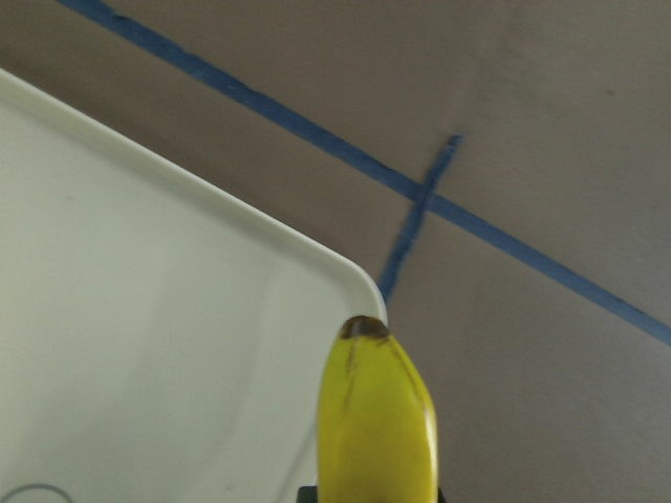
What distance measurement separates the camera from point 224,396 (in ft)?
0.773

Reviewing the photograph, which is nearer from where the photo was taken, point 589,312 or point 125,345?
point 125,345

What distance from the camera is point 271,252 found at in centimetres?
23.8

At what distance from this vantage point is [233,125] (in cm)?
23.4

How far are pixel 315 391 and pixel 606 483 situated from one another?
0.637ft

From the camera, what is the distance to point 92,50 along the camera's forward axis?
0.219 metres

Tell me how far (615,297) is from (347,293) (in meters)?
0.168

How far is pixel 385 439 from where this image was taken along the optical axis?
4.62 inches

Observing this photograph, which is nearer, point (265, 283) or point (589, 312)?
point (265, 283)

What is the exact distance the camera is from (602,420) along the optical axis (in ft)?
0.957

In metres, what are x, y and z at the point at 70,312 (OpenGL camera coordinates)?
(-0.119, -0.026, -0.219)

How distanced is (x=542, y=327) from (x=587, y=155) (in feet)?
0.338

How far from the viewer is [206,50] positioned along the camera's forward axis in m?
0.230

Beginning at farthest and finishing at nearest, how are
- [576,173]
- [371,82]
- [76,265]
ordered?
[576,173] > [371,82] > [76,265]

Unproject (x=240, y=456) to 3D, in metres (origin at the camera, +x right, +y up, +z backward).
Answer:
(-0.047, -0.099, -0.238)

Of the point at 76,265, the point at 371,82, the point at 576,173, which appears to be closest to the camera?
the point at 76,265

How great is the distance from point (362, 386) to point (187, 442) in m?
0.142

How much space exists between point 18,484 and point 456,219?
0.803ft

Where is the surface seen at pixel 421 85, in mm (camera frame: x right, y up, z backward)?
(45, 89, -257)

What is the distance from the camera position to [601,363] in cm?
29.0

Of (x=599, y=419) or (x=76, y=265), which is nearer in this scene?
(x=76, y=265)

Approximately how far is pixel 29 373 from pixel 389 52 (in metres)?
0.230

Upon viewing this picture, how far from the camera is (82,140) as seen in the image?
217 mm
